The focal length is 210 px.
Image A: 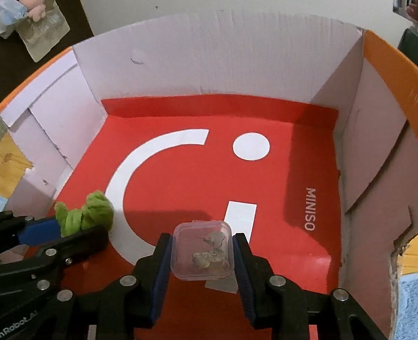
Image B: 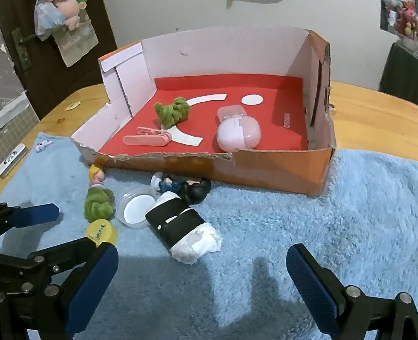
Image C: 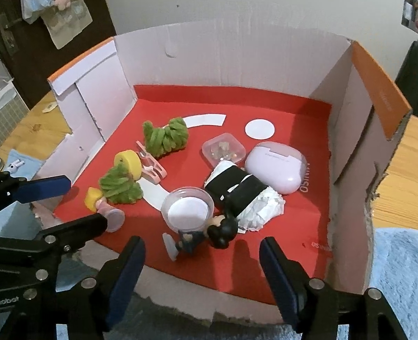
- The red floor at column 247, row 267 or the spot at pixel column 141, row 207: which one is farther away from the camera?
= spot at pixel column 141, row 207
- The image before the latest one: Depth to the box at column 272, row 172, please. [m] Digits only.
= 0.162
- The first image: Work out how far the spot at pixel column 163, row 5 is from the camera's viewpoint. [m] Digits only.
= 0.925
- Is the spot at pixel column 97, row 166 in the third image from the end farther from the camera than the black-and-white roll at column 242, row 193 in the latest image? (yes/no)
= yes
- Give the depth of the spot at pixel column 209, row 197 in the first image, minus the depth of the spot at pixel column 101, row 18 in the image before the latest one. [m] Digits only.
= -1.000
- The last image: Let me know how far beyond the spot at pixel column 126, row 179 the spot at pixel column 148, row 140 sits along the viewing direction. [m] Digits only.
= 0.029
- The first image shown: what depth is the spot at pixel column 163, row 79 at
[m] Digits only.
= 0.195
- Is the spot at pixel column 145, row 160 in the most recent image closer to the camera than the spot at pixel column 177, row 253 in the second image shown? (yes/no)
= no
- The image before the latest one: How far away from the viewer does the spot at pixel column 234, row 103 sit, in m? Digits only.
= 0.310
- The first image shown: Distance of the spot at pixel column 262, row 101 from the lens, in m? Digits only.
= 0.185
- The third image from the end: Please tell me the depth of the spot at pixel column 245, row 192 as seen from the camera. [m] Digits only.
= 0.159
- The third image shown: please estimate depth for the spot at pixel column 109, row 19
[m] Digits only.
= 1.158
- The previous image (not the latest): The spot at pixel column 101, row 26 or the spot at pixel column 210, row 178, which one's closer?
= spot at pixel column 210, row 178
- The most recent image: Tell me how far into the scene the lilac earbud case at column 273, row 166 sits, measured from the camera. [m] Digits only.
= 0.165
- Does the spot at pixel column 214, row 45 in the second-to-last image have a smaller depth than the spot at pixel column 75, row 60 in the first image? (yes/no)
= no
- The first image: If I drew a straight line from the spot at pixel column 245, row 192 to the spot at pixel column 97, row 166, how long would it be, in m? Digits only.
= 0.151
